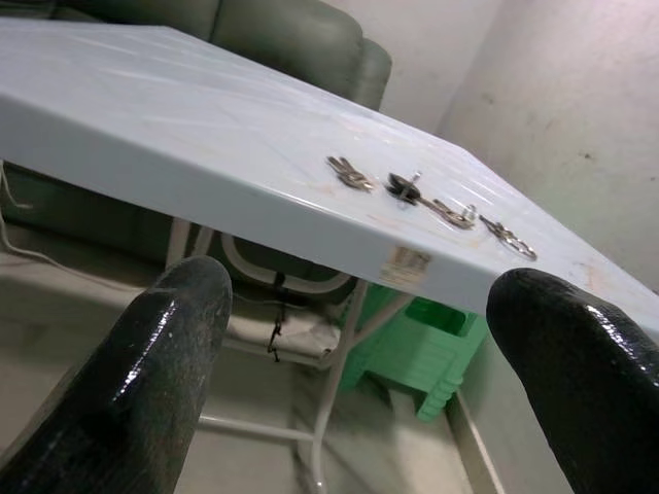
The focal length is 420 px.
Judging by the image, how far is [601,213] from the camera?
0.969 m

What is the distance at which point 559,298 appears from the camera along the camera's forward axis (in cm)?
7.9

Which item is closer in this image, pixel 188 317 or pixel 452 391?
pixel 188 317

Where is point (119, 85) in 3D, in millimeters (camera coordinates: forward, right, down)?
(368, -194, -143)

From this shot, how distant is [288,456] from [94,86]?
2.777 feet

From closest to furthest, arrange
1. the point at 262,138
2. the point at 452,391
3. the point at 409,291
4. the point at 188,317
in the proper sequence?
1. the point at 188,317
2. the point at 409,291
3. the point at 262,138
4. the point at 452,391

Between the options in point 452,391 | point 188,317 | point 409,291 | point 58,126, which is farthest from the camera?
point 452,391

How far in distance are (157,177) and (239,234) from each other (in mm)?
63

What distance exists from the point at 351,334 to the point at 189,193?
24.83 inches

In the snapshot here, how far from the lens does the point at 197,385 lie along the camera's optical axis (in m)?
0.079

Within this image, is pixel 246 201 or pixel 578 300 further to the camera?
pixel 246 201

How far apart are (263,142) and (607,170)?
3.062 feet

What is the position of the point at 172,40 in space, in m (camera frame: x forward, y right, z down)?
(0.704, -0.280, -0.352)

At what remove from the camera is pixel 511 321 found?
0.304 feet

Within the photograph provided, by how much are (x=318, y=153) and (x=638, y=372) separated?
16.10 inches

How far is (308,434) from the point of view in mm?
853

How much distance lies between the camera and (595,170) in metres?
1.024

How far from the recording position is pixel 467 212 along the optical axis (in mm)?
482

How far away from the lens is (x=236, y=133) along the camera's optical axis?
0.392 meters

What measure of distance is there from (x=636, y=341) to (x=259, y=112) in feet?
1.662

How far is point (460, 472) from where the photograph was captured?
42.52 inches

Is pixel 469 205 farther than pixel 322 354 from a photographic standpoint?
No

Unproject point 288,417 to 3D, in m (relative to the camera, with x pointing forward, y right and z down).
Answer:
(1.011, -0.115, 0.419)
